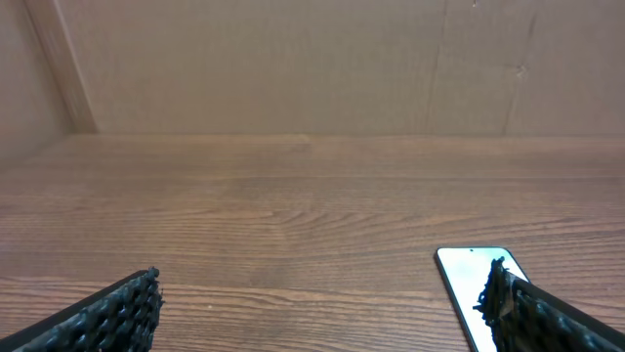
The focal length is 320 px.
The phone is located 27.3 cm from the end effector's fingertips.
